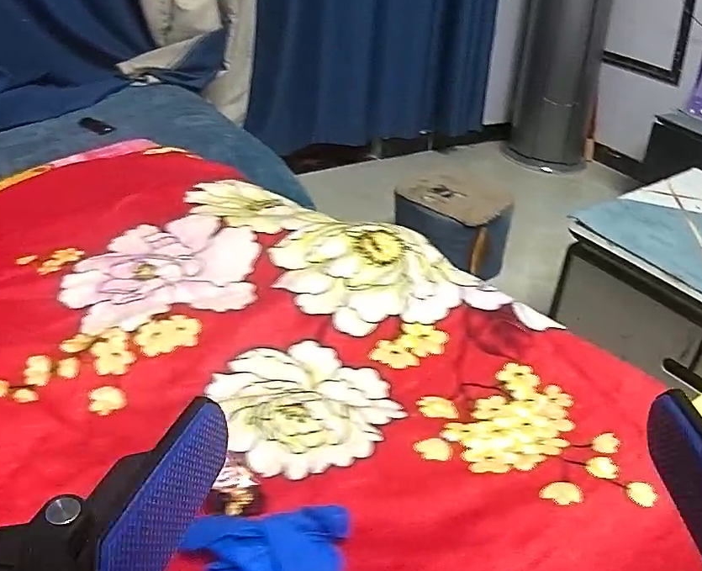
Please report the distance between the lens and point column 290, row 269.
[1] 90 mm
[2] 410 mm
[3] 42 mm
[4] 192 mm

2

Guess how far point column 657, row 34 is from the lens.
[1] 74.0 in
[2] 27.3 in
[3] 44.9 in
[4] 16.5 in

1

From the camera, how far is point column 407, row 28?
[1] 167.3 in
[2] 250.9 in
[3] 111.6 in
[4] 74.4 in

4

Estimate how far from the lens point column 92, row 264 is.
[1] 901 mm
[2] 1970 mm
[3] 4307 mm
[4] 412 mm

4

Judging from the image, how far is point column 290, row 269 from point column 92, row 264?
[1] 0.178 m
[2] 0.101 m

1

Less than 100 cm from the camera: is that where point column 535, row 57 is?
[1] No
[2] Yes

1

